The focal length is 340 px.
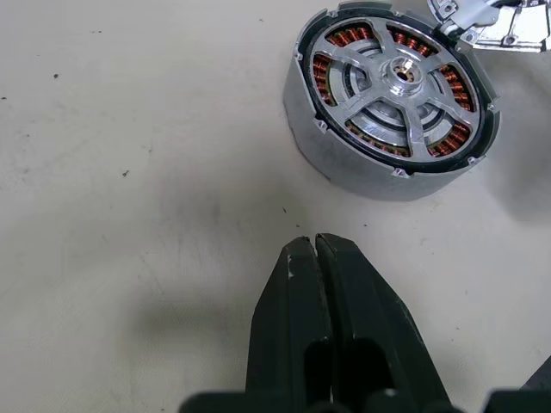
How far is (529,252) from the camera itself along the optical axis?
0.150 meters

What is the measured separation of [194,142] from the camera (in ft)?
0.454

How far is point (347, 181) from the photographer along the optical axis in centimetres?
13.8

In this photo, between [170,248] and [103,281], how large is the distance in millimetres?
23

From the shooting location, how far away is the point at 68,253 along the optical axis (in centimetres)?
11.1

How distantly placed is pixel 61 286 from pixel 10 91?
0.261ft

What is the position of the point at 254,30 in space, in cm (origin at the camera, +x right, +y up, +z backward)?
(-1.1, 8.8, -16.6)

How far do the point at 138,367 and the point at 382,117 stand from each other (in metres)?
0.122

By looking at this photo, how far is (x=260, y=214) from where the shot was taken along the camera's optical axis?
0.132m

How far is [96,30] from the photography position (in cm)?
14.8

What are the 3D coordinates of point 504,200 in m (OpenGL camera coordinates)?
(0.108, 0.004, -0.159)

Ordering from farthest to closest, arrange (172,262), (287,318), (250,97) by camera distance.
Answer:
(250,97) → (172,262) → (287,318)

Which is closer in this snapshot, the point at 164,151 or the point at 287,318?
the point at 287,318

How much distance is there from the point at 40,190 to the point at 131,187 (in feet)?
0.099

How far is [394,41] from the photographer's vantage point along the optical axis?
5.80 inches

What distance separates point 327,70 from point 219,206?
6.9 centimetres

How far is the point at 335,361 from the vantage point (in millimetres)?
63

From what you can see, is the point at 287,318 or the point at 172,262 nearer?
the point at 287,318

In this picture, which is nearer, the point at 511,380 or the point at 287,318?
the point at 287,318

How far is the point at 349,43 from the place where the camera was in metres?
0.143

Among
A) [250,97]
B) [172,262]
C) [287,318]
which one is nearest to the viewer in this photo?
[287,318]

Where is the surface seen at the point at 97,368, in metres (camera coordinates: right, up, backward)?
(-0.054, -0.049, -0.101)

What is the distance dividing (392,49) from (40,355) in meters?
0.169
